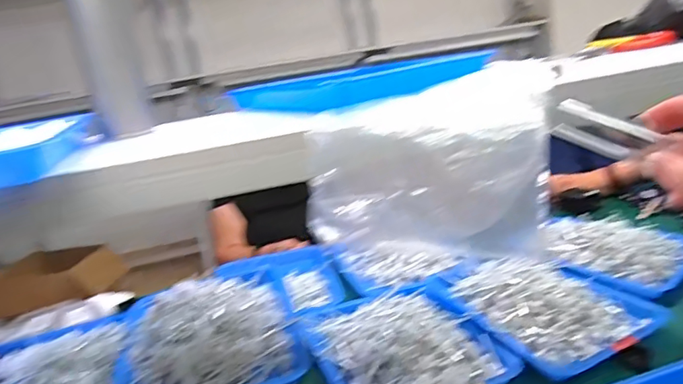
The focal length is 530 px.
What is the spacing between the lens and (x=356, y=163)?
475 mm

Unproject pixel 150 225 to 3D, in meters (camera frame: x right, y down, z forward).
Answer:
(-0.907, 0.156, 2.479)

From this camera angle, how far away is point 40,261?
2.127 m

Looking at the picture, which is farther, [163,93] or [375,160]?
[163,93]

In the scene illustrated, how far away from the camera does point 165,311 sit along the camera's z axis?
0.765 m

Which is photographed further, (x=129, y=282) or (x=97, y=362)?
(x=129, y=282)

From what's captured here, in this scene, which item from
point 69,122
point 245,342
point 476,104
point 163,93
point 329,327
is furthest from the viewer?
point 163,93

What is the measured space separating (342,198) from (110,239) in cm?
224.8

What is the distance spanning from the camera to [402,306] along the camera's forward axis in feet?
2.768

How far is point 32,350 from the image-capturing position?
0.929 m

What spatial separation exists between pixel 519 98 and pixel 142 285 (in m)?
2.321

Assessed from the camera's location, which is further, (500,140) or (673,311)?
(673,311)

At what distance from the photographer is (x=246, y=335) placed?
2.439 ft

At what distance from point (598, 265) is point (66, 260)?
202.6 centimetres

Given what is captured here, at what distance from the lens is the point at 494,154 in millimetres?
482

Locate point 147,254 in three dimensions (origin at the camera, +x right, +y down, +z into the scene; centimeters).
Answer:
(-93.2, 29.9, 250.6)

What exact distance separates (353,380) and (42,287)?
6.067 ft

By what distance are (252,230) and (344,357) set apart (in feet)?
2.585

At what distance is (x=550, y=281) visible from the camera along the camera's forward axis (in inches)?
34.17

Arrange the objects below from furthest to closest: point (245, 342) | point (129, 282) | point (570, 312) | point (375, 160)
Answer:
1. point (129, 282)
2. point (570, 312)
3. point (245, 342)
4. point (375, 160)

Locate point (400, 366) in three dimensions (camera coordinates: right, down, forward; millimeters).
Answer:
(83, 248, 756)

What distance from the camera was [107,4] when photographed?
610mm

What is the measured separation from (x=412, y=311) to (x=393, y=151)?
0.435 metres
